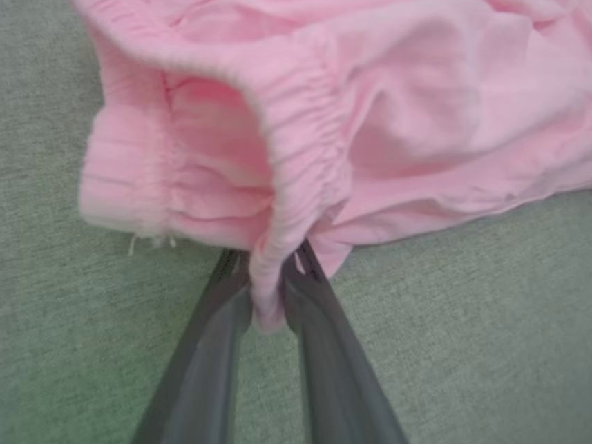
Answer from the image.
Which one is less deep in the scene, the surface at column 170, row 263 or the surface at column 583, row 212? Pretty sure it's the surface at column 170, row 263.
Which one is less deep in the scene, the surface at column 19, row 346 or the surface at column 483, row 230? Pretty sure it's the surface at column 19, row 346.
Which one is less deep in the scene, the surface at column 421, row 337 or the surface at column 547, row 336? Pretty sure it's the surface at column 421, row 337.
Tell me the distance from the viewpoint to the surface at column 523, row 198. Close to 15.7 cm.
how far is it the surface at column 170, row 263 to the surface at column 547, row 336 ~15.8 cm
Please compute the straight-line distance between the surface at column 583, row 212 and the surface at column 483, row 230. I'd say 6.9 cm.
